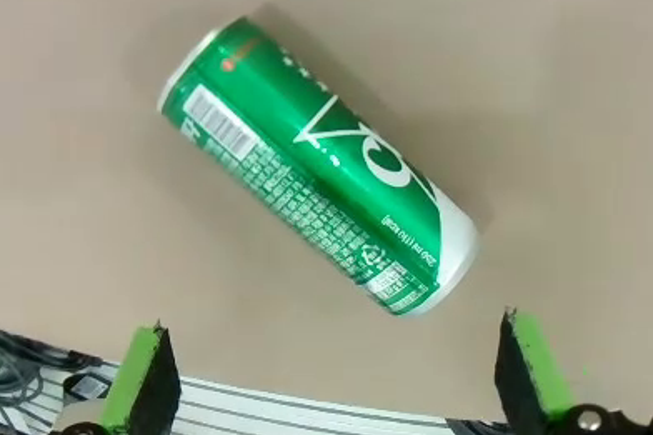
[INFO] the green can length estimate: 13.4 centimetres
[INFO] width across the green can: 4.9 centimetres
